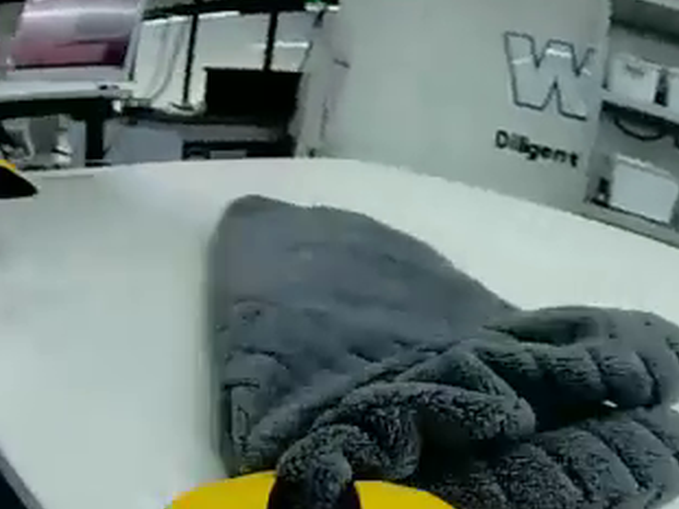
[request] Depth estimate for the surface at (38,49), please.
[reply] 0.598 m
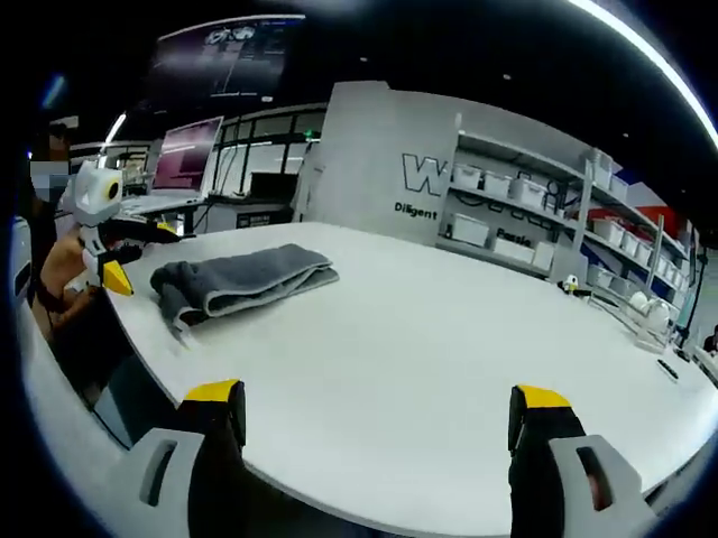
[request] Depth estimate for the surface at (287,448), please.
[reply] 0.133 m
